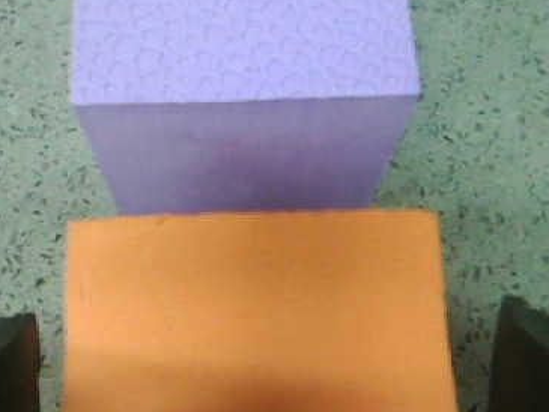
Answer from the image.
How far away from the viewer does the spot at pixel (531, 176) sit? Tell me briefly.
It's 0.187 metres away.
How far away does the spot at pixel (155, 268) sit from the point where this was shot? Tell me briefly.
Roughly 0.117 metres from the viewpoint.
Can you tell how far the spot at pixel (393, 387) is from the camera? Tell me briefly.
About 0.109 metres from the camera.
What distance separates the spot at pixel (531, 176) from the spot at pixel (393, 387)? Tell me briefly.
About 0.097 metres.
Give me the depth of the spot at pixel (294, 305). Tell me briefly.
Around 0.114 metres.
